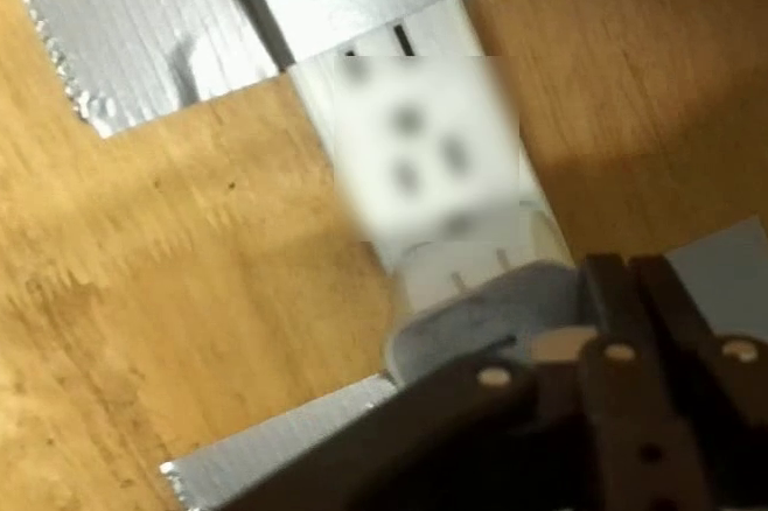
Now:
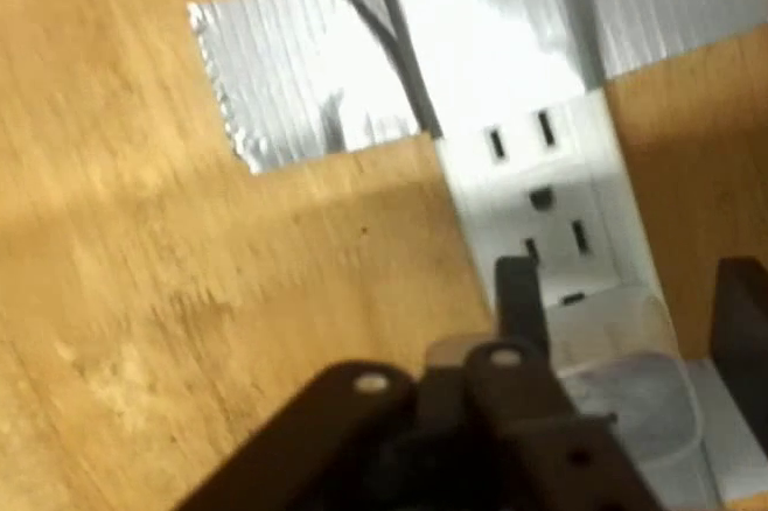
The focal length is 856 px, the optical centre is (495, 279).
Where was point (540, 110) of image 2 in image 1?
[395, 22]
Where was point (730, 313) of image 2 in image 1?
moved
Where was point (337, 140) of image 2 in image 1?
[191, 91]
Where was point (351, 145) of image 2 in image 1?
[206, 95]
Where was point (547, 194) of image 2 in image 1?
[416, 112]
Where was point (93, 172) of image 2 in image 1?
out of view
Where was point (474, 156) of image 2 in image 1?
[331, 80]
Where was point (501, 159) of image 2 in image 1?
[360, 80]
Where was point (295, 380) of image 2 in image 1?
[178, 361]
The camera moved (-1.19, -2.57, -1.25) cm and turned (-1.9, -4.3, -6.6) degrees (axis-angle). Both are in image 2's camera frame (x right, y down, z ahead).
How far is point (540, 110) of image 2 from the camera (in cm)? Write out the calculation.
Match in image 1: (395, 22)
Lens distortion: small
With the camera's turn undone = (395, 22) rotated by (1.9, 4.3, 6.6) degrees = (491, -14)
Parallax in y = -14 - 110 = -124 px
Pixels from centre = -14 - 279 = -293 px
Depth = (focal length × move down - pixels from centre × move ahead) / parallax = (856 × (-2.57) - (-293) × (-1.25)) / (-124) = (-2199.92 - 366.25) / (-124) = -2566.17 / (-124) = 20.7 cm
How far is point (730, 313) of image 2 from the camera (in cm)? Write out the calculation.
Match in image 1: it moved, so can't triangulate
Depth by eye ≈ 17.1 cm
